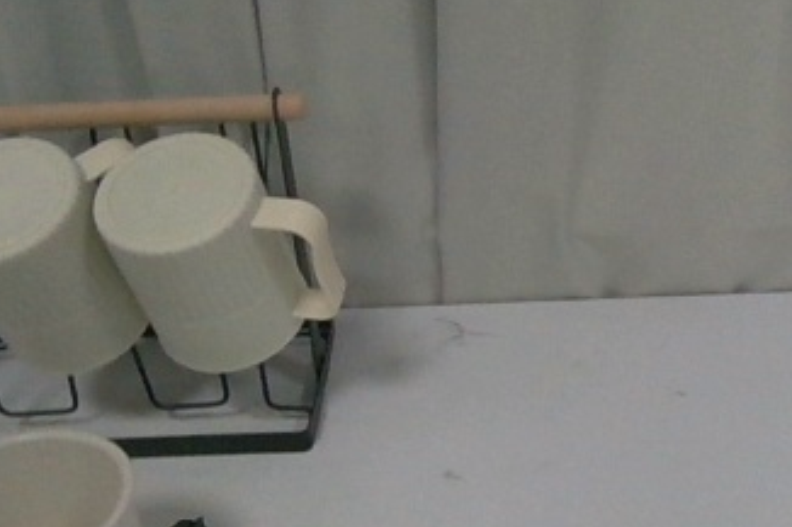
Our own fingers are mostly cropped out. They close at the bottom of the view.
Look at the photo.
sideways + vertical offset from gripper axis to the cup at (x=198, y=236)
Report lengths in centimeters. The gripper should go 13.5 centimeters left and 11.4 centimeters down.
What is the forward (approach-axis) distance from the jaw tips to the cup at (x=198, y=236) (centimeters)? Still 30.3 centimeters.
